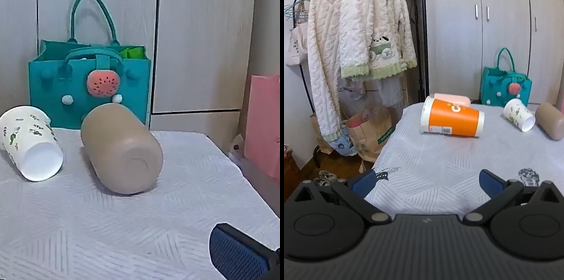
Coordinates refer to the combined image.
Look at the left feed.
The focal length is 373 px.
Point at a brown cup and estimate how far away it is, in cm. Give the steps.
Position in the image: (121, 154)
Opposite edges: (94, 171), (147, 129)
Size in pixels = sqrt((147 - 94)^2 + (171 - 129)^2) = 68 px
True size ≈ 7.3 cm
Distance from the camera = focal length * true size / size in pixels = 373 * 7.3 / 68 = 40.0 cm
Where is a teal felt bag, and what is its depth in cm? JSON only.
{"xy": [89, 79], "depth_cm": 85.0}
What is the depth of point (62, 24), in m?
1.005
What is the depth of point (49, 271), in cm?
29.3
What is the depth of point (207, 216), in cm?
37.0
